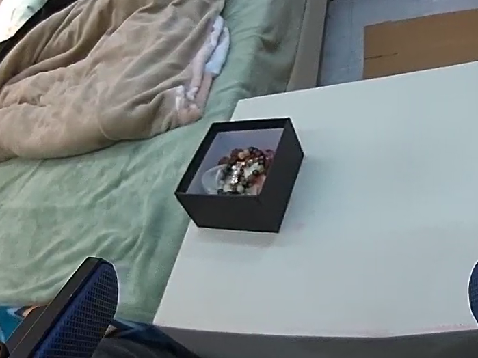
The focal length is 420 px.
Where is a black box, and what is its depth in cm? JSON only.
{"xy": [260, 212], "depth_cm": 41.0}
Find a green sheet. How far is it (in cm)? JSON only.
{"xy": [17, 227], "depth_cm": 59.6}
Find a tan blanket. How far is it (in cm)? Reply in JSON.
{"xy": [112, 70], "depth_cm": 75.2}
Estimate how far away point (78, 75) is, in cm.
82.6
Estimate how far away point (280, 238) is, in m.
0.423
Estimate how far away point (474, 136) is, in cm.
43.6
